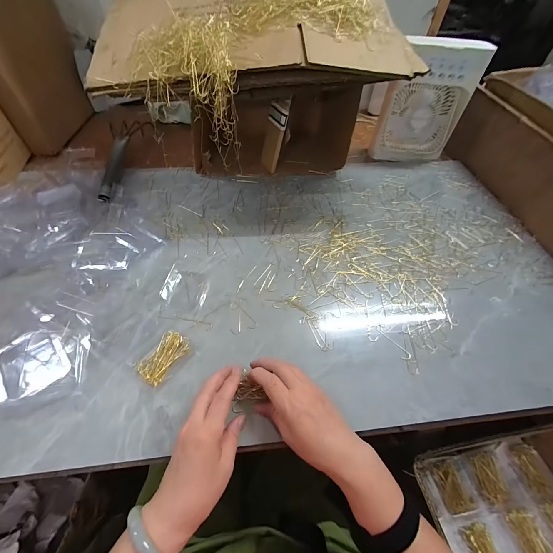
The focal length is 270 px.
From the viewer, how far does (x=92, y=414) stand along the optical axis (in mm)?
339

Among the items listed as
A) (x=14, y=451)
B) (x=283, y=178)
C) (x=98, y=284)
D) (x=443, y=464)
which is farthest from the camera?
(x=283, y=178)

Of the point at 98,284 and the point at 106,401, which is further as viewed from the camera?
the point at 98,284

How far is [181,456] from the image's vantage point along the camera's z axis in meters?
0.268

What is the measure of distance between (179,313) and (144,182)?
1.212ft

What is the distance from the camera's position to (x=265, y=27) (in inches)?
17.16

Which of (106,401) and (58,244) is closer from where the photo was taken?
(106,401)

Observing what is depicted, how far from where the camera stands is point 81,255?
1.529 feet

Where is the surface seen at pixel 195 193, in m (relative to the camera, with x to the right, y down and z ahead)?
(-0.183, -0.188, 0.618)

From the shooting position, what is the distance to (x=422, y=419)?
35.3 centimetres

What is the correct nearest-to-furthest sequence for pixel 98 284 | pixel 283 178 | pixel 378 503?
pixel 378 503
pixel 98 284
pixel 283 178

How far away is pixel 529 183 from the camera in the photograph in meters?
0.633

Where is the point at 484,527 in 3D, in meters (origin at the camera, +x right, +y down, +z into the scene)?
(0.348, 0.420, 0.457)

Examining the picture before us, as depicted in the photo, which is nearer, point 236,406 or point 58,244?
point 236,406

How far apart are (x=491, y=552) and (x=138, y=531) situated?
0.549 m

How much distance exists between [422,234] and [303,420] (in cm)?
45.7

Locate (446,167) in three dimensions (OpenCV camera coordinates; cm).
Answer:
(46.3, -29.7, 74.4)

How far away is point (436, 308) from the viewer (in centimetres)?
45.9

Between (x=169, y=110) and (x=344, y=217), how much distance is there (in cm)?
62.7

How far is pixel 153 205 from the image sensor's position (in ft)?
1.907

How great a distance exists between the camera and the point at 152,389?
35.6 centimetres

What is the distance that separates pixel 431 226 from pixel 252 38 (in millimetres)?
485

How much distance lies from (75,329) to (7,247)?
0.749 feet
